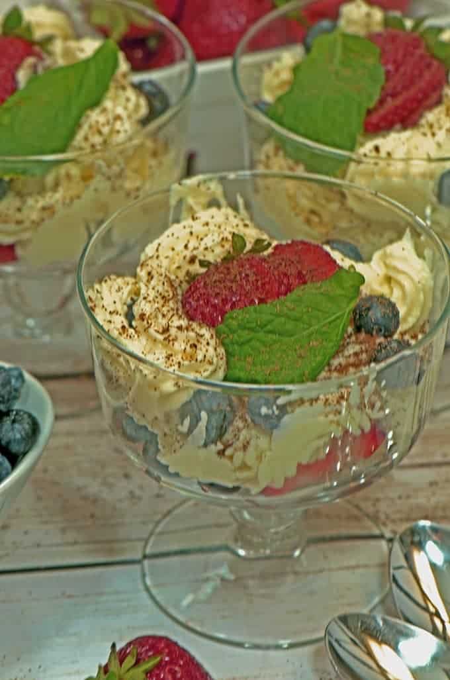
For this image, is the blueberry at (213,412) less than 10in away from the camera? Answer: Nope
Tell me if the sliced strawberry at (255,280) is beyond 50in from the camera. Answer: Nope
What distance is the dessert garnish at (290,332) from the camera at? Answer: The dessert garnish at (290,332) has a depth from the camera of 18.8in.
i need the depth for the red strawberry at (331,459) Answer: The distance from the camera to the red strawberry at (331,459) is 18.6in.
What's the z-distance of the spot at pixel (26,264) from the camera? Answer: The spot at pixel (26,264) appears at a camera distance of 23.6in.
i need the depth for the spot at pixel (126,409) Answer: The camera is separated from the spot at pixel (126,409) by 18.9in.
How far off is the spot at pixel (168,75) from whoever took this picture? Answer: In this image, the depth of the spot at pixel (168,75) is roughly 25.4in.
